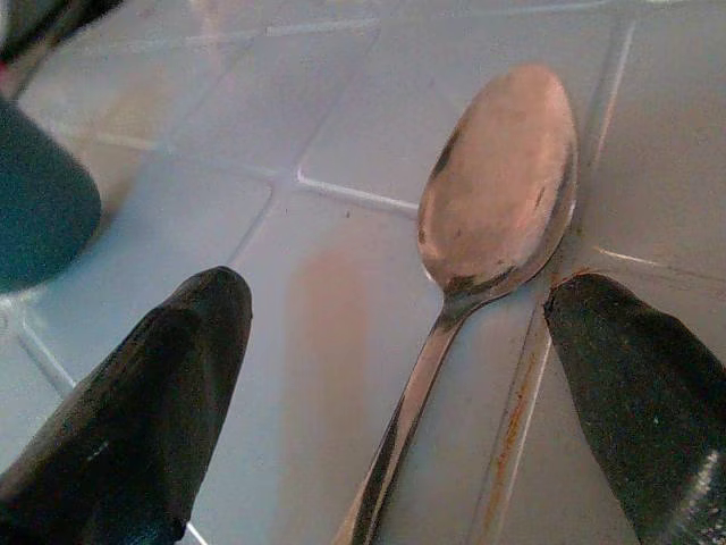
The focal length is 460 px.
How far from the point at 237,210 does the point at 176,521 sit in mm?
135

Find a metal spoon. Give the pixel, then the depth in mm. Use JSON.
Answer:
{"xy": [488, 260], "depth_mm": 115}

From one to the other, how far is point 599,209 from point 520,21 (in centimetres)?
10.2

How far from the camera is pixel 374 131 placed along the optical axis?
177 mm

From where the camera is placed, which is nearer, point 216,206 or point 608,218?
point 608,218

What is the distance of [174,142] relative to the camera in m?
0.243

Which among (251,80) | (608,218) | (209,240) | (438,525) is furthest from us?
(251,80)

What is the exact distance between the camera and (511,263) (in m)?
0.112

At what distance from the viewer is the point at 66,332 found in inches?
7.44

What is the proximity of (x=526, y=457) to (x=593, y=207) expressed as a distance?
0.065 meters

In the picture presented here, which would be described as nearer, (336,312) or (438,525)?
(438,525)

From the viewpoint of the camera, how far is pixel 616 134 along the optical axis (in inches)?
5.08

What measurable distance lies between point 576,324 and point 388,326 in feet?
0.162

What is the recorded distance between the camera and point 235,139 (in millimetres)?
219

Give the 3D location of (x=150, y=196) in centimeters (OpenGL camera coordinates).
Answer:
(-10.4, 3.5, -22.3)

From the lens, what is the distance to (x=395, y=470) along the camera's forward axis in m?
0.101

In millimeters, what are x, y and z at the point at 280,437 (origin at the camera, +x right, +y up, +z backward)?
(-21, -43, -117)

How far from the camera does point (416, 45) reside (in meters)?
0.198
